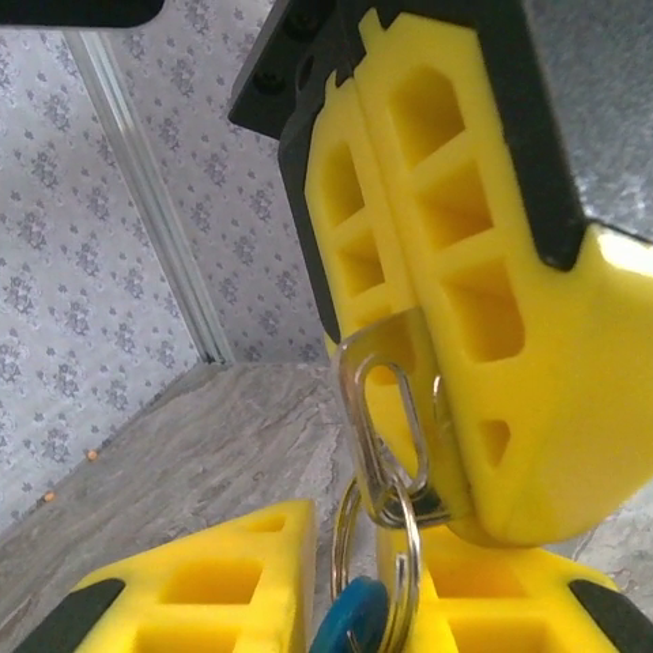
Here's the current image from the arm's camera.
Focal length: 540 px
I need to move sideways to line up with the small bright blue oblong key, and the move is 0.2 cm to the right.
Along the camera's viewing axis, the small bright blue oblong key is 6.6 cm out.
